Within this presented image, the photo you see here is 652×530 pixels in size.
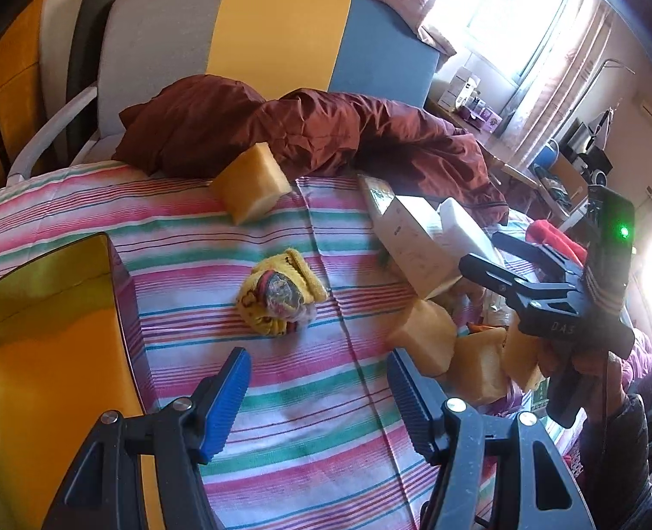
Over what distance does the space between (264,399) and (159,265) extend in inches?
5.81

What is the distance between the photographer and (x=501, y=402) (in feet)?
0.707

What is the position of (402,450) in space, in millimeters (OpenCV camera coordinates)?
(65, 152, 174)

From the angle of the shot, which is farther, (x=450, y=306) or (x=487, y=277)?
(x=450, y=306)

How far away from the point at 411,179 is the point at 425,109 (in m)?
0.985

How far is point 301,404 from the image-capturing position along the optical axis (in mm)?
180

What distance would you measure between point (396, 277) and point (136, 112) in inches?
22.11

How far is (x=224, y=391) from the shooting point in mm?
84

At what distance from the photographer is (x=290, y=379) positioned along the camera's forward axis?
0.626 ft

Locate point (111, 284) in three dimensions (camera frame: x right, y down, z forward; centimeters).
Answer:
(-14.5, 1.0, 13.6)

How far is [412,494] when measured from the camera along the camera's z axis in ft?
0.490

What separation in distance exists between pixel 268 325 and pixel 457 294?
0.217m

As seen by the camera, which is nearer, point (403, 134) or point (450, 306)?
point (450, 306)

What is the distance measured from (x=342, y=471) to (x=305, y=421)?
0.165 ft

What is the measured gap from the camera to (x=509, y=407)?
209mm

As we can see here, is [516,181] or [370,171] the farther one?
[516,181]

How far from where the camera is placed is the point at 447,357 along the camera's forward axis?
0.203 meters

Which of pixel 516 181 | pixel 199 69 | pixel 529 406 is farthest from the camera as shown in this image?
pixel 516 181

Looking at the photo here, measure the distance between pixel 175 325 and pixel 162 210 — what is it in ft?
0.435

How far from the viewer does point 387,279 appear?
0.279 m

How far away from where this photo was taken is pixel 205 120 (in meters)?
0.228

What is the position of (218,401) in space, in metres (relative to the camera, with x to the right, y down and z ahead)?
(-0.037, 0.047, 0.077)

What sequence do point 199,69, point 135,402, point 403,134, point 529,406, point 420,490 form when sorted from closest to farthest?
point 135,402 → point 420,490 → point 529,406 → point 403,134 → point 199,69
